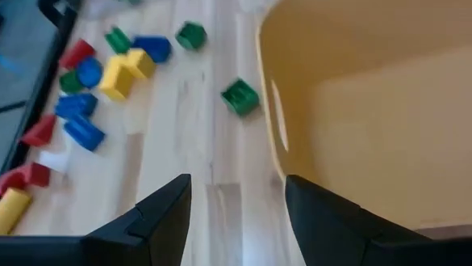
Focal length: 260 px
For the fingertips to meet the yellow cylinder, what sideways, vertical and forward/back shift is required (meters)? No need to be exact. Return JSON. Count right and up and forward as positive. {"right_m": -0.30, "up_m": -0.16, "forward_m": 0.19}
For the fingertips to meet the blue block near (x=155, y=44), what sideways, vertical and forward/back shift is required (meters)? No need to be exact. Return JSON. Positive means right and up and forward. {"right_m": -0.10, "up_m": 0.06, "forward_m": 0.32}
left or right of the jaws: the red wedge-like block near (x=37, y=137)
Return JSON. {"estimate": "left"}
Find the depth of the green block near (x=240, y=96). (Unit: meters) No need to be exact. Return JSON. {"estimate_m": 0.31}
How far forward is the red wedge-like block near (x=37, y=137), measured from the fingertips along where the gripper points (meters)? No need to be exact. Return JSON. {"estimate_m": 0.28}
